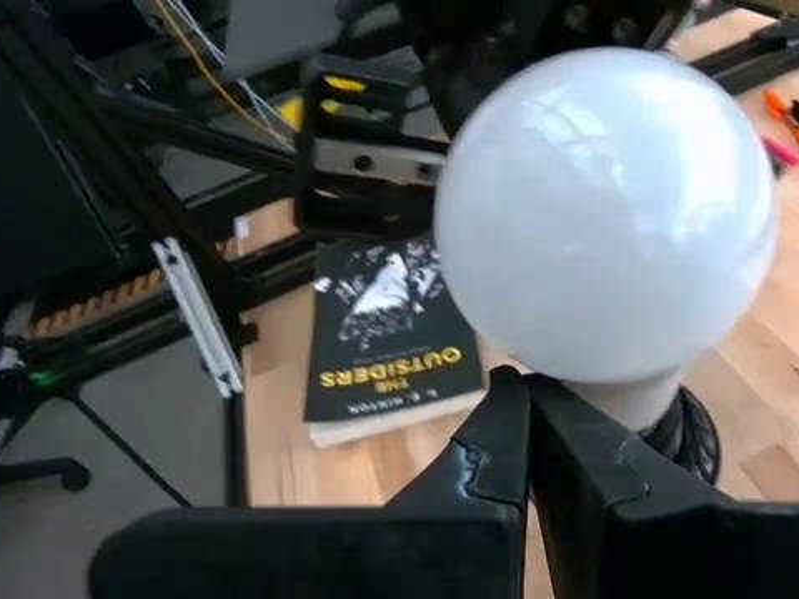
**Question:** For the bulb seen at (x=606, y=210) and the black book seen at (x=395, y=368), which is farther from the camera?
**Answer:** The black book.

